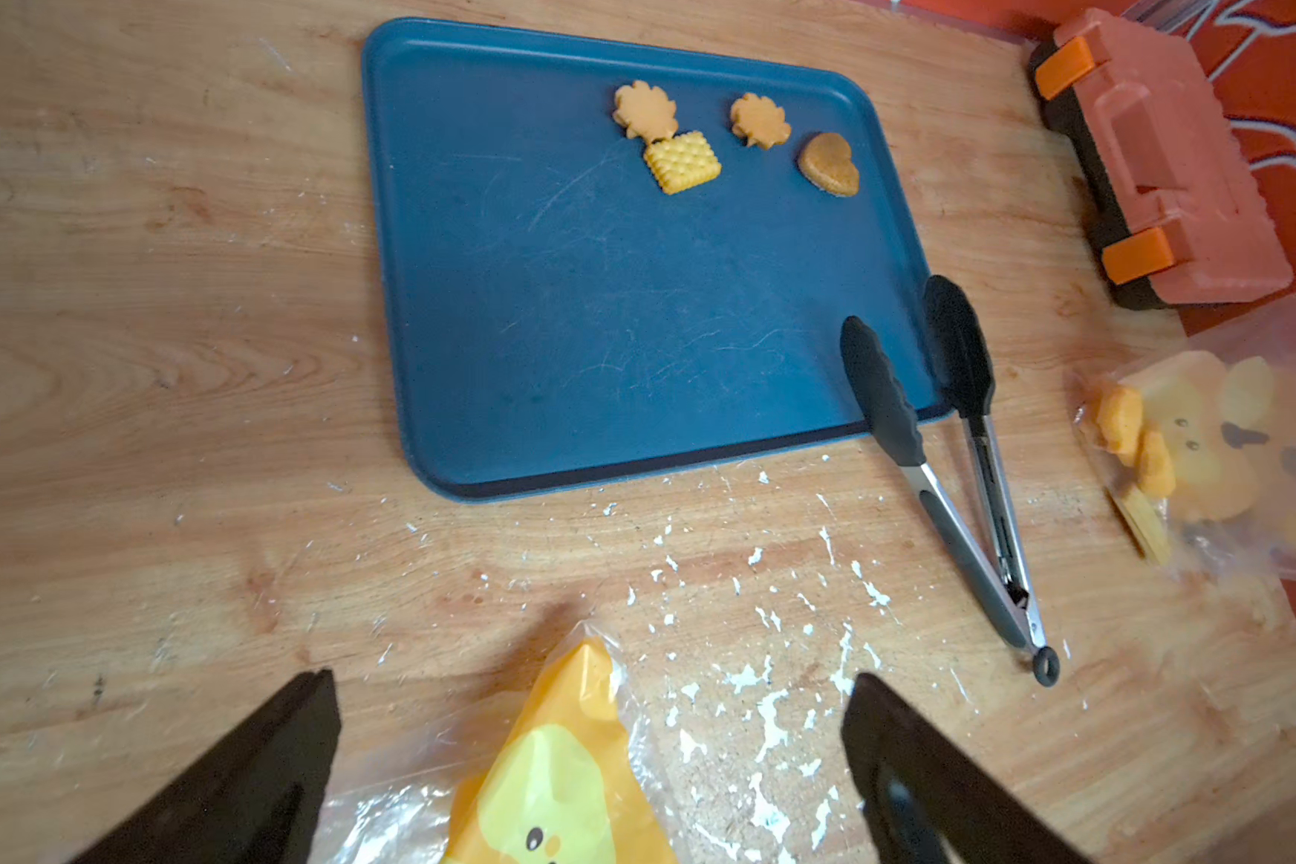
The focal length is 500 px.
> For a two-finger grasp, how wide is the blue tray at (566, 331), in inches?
10.7 in
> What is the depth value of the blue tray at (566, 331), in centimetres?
28.5 cm
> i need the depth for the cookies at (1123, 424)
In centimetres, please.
38.0 cm
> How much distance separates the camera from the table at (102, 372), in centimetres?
21.9 cm
